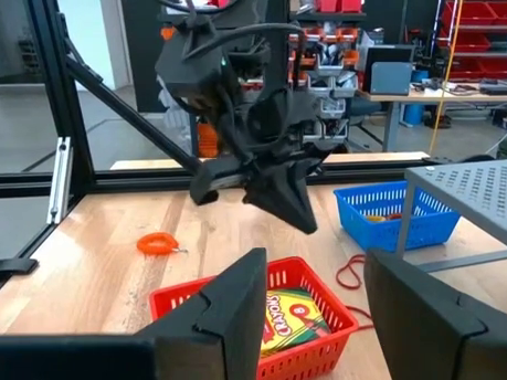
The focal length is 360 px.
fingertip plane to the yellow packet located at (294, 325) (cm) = 15.0
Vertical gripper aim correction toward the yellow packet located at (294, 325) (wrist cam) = down
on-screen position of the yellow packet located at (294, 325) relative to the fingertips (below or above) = below
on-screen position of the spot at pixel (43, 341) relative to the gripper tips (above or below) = below
